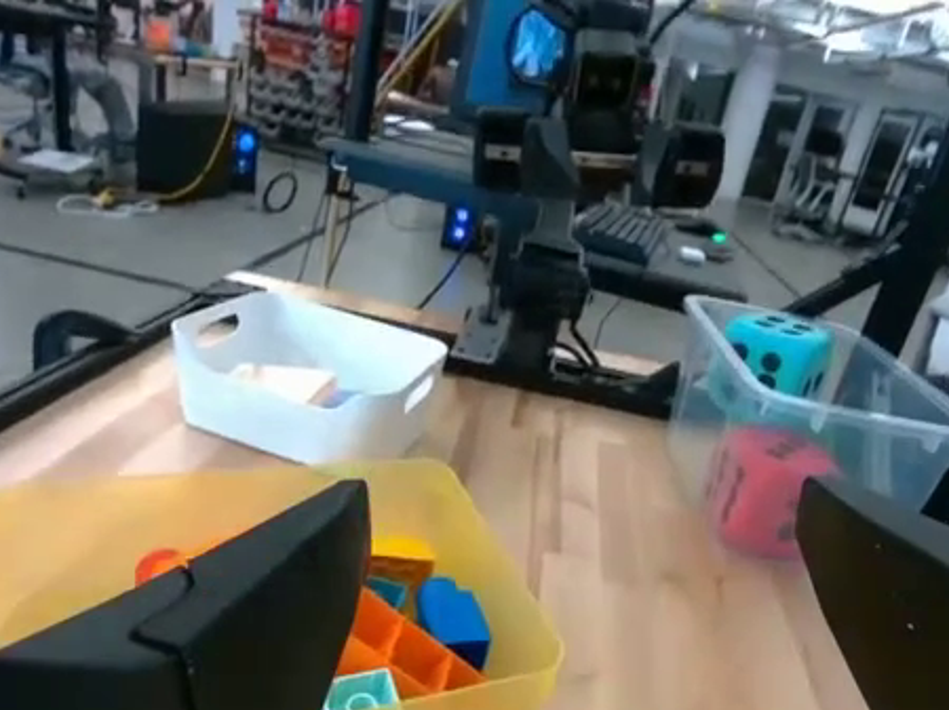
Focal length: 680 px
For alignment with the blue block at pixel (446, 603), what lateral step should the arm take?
Left: 5.8 centimetres.
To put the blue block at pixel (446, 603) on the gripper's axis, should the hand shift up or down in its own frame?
Down.
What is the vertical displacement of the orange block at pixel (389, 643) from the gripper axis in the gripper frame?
Down: 17.6 centimetres.
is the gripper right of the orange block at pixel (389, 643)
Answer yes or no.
Yes.
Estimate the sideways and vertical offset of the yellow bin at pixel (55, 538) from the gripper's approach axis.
Left: 26.6 centimetres, then down: 14.7 centimetres.
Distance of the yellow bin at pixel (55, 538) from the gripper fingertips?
37.3 centimetres.
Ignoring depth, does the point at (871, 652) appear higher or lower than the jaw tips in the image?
Lower.
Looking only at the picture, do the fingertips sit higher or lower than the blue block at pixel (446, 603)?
Higher.
